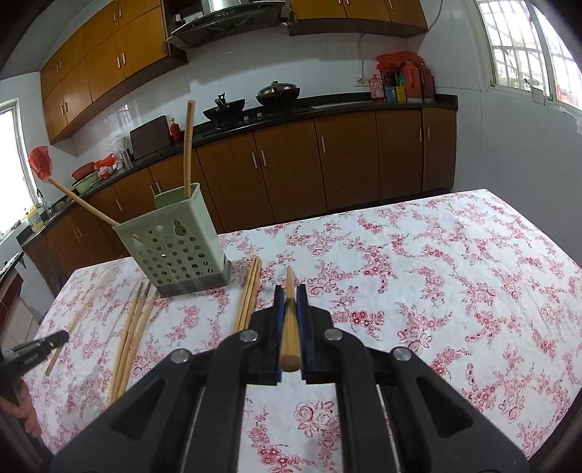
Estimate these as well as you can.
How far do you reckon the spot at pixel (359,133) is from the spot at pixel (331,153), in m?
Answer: 0.24 metres
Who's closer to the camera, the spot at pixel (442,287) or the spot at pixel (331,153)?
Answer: the spot at pixel (442,287)
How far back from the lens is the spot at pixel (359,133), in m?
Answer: 1.27 metres
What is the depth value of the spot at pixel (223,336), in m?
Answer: 0.24 metres
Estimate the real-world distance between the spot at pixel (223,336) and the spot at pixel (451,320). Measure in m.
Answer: 0.27 metres
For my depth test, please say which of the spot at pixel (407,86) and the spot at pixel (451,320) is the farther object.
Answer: the spot at pixel (407,86)
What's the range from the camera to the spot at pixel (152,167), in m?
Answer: 1.26 metres
